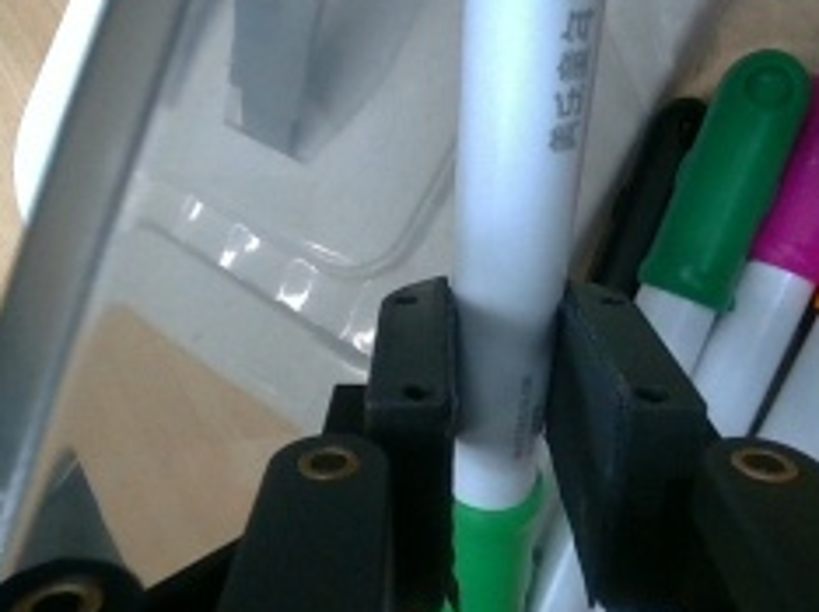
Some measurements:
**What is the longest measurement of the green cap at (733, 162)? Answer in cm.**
My estimate is 4.8 cm.

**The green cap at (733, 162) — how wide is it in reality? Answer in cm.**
The green cap at (733, 162): about 1.7 cm.

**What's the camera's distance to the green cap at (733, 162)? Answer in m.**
I'd say 0.139 m.

